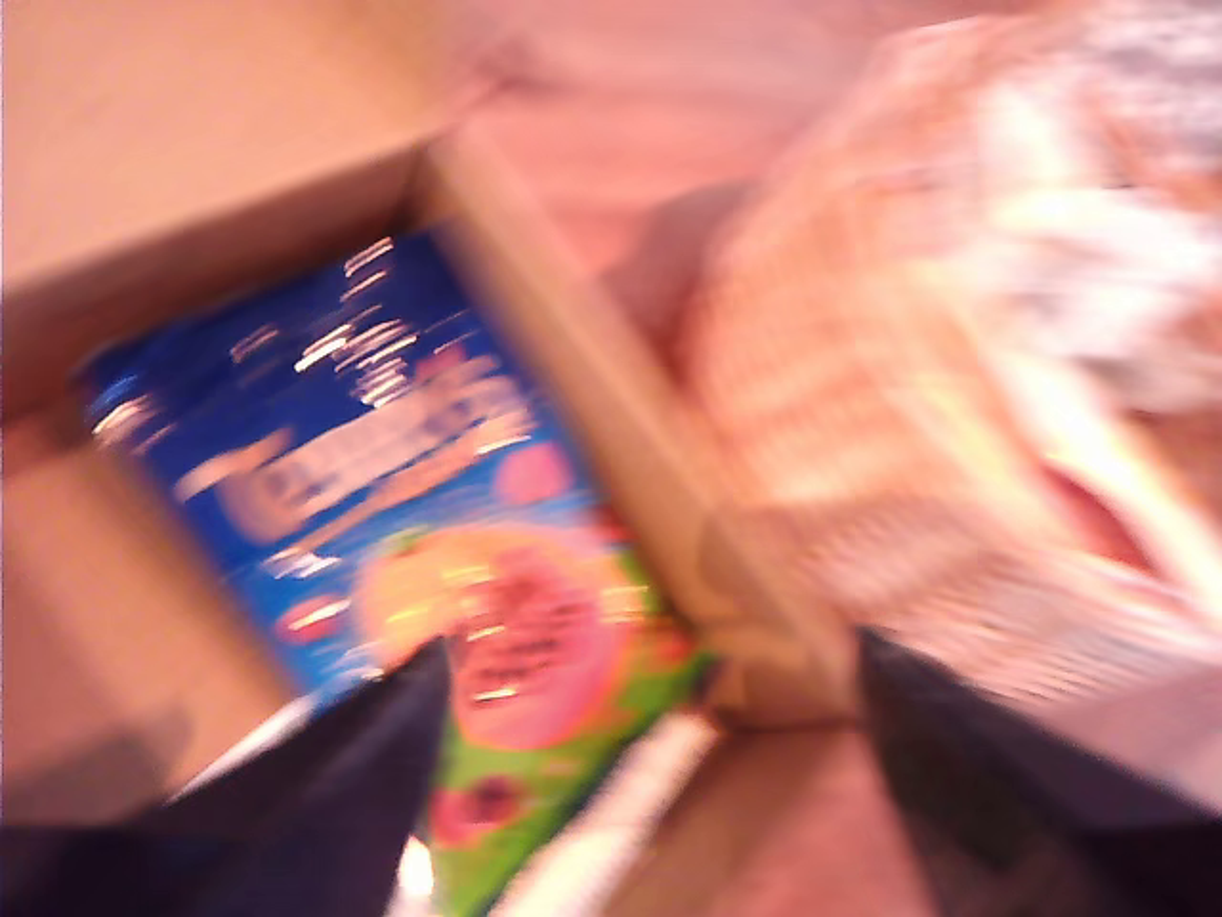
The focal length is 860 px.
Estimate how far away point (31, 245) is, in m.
0.187
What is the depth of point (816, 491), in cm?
24.6
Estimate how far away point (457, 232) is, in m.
0.252
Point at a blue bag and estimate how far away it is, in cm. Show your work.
Position in the image: (422, 518)
Endpoints: (243, 298), (599, 786)
Size in the image = √((599 - 243)² + (786 - 298)²) = 604 px
Actual size ≈ 16.3 cm
Distance from the camera = focal length · actual size / size in the image = 860 · 16.3 / 604 = 23.2 cm
